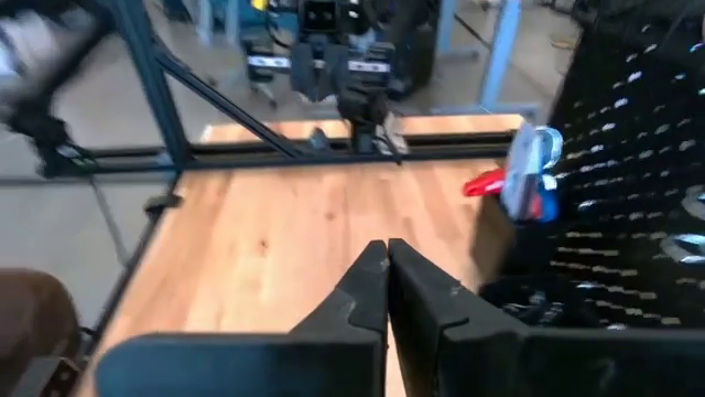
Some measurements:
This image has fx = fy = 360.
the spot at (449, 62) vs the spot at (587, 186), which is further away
the spot at (449, 62)

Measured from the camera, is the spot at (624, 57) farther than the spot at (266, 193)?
no

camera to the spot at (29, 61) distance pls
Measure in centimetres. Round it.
~63 cm

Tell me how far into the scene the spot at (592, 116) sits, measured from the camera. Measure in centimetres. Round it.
~37 cm

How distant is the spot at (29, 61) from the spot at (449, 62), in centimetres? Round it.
~280 cm

